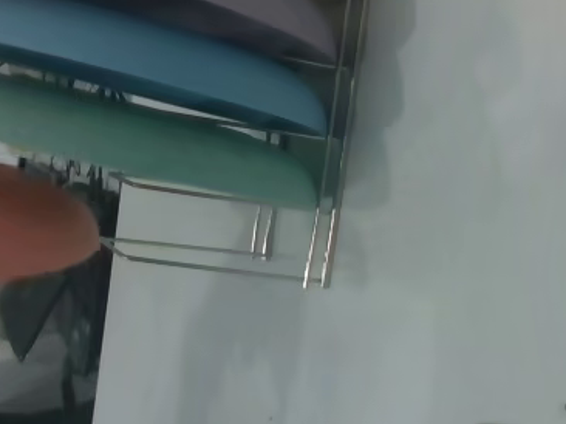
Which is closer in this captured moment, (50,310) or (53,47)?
(53,47)

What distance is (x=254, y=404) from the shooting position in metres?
0.550

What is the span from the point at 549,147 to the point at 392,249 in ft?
0.363

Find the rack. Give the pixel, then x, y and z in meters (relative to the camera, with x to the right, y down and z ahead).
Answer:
(322, 212), at (0.021, 0.000, 0.491)

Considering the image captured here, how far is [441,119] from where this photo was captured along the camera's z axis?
0.397 m

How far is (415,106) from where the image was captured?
0.419 meters

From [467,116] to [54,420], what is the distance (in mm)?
2232

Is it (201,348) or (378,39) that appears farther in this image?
(201,348)

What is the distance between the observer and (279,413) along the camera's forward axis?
1.691 ft

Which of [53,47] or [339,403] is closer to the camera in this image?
[53,47]

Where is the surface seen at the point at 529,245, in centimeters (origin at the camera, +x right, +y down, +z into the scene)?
(8.7, 1.2, 33.0)

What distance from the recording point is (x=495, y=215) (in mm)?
351

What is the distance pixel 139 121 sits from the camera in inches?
15.56

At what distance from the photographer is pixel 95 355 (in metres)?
1.422

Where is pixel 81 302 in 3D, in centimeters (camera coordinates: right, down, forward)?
(-31.2, 14.1, 146.3)

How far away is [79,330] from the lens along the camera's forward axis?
1465mm

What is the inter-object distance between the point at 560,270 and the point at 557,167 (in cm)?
3.6

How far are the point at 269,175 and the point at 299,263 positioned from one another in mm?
92
